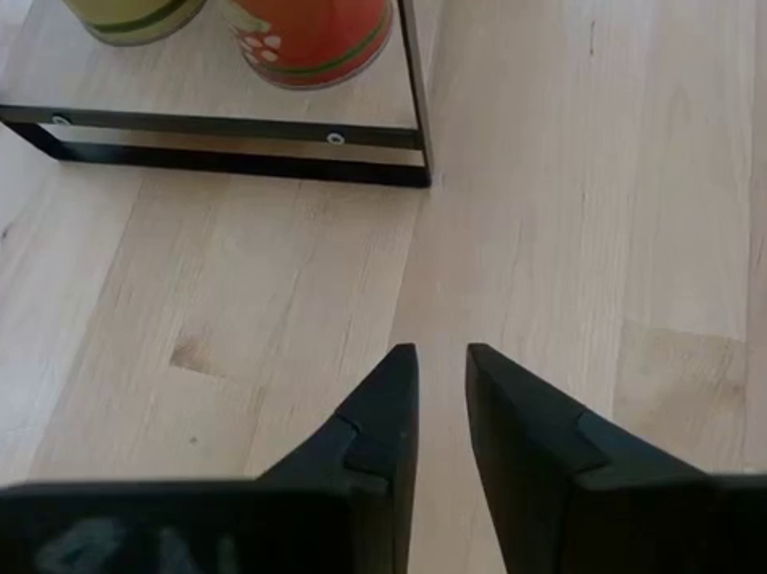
Q: Along the approach direction, how far is the can at (311, 37) past the fingertips?
a: 11.3 centimeters
b: 5.6 centimeters
c: 22.8 centimeters
d: 46.2 centimeters
A: a
Q: How far should the fingers shift up or down, in the wrist frame, to be in line with the can at (311, 37)?
a: up: 7.3 centimeters
b: down: 7.3 centimeters
A: a
Q: Is the can at (311, 37) sitting left or right of the fingertips?
a: left
b: right
A: a
